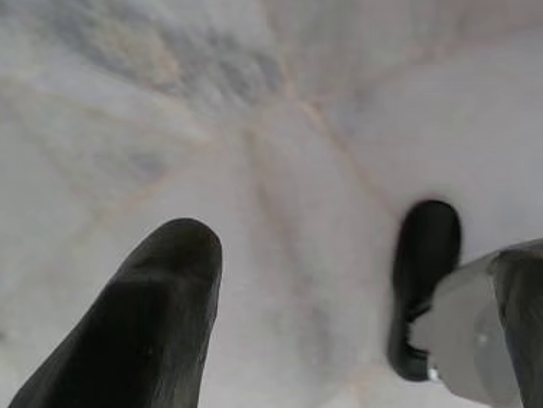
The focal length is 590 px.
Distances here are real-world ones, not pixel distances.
How far are the spot at pixel (372,43) and the spot at pixel (149,91) from each other?

Approx. 24.5 cm

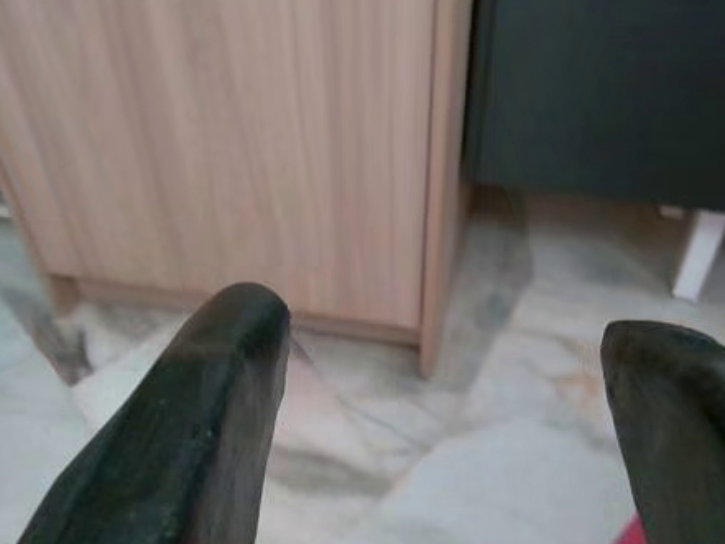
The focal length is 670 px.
How far are the spot at pixel (130,437) and the spot at pixel (521,531) from each other?

Approx. 74.0 cm

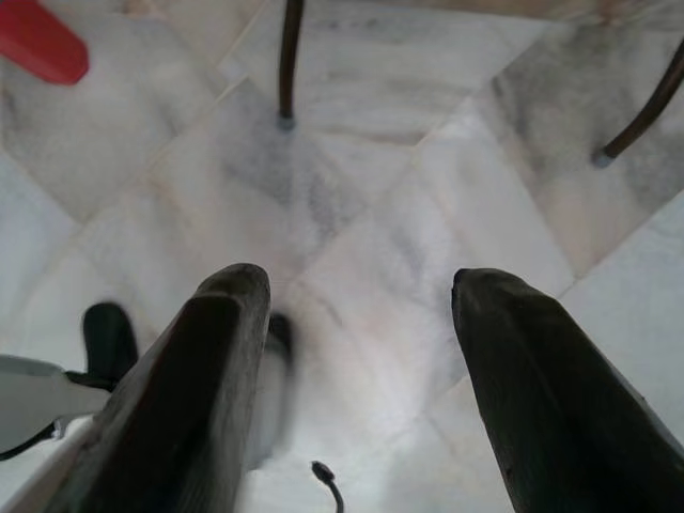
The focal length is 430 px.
How far are the spot at pixel (190,40) and the spot at pixel (129,176) from each other?

Approx. 22.7 cm

